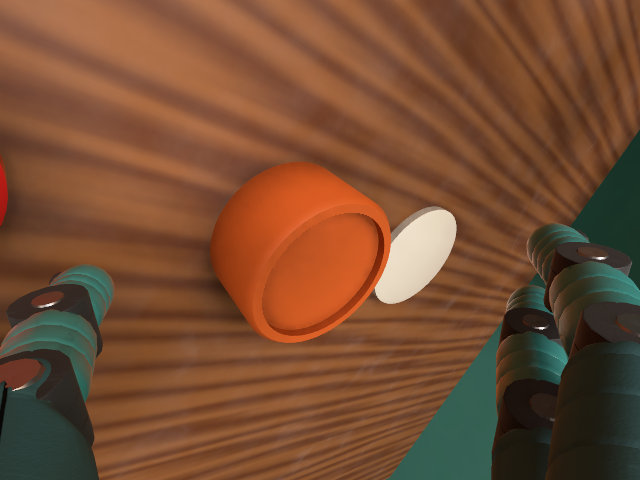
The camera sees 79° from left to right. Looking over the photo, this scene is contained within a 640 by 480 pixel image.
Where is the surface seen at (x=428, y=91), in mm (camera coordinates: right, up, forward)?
(80, 110, 289)

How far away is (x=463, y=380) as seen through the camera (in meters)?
0.927

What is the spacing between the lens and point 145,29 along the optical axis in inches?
6.66

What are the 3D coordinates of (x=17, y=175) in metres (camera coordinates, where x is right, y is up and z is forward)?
(-0.132, 0.028, 0.170)

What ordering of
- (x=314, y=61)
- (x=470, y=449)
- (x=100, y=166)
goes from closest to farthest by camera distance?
(x=100, y=166), (x=314, y=61), (x=470, y=449)

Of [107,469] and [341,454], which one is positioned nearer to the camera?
[107,469]

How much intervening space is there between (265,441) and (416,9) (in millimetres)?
424

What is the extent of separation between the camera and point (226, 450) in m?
0.389

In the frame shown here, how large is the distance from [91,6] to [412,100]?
0.670 feet

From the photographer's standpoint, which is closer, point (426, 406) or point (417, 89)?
point (417, 89)

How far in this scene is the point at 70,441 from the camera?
0.065 m

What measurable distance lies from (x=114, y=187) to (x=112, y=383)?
14.3cm

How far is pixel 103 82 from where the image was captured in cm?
17.0

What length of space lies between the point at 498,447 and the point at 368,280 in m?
0.201

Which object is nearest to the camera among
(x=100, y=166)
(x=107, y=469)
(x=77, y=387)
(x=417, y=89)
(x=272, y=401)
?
(x=77, y=387)

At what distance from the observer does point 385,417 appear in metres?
0.609

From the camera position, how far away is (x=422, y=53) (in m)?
0.266

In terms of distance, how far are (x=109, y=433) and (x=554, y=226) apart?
1.030 ft

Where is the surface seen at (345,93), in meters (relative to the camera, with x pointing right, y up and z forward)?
(0.016, 0.093, 0.247)

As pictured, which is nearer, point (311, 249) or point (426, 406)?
point (311, 249)

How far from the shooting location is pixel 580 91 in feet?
1.385

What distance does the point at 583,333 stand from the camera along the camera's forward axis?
2.76 inches

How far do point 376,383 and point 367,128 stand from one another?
1.202 feet
